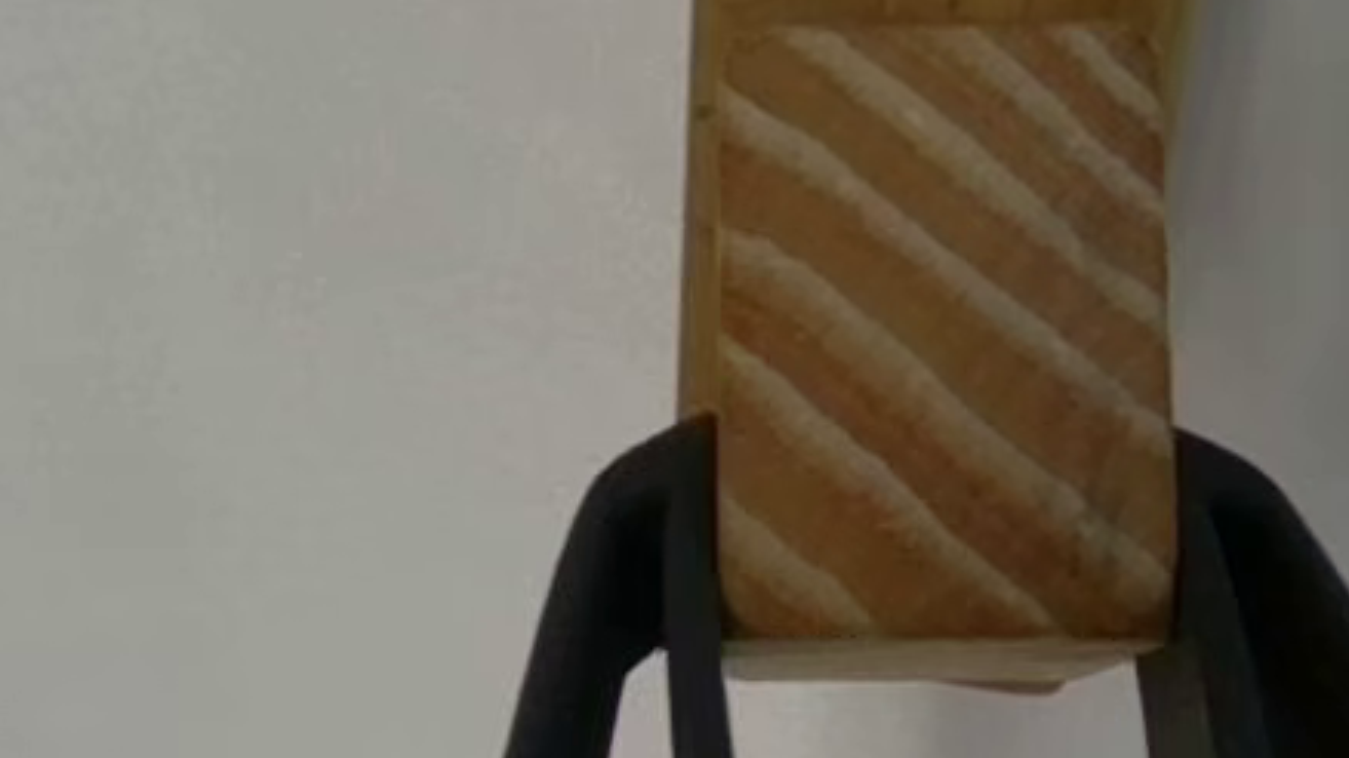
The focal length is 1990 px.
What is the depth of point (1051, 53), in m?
0.11
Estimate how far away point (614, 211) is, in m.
0.18
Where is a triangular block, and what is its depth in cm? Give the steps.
Position in the image: (940, 337)
Opposite edges: (689, 184), (1165, 219)
Size in pixels = √((1165 - 689)² + (219 - 184)²) = 477 px
Physical size ≈ 2.6 cm
Distance = focal length · physical size / size in pixels = 1990 · 2.6 / 477 = 10.8 cm
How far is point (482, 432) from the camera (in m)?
0.19
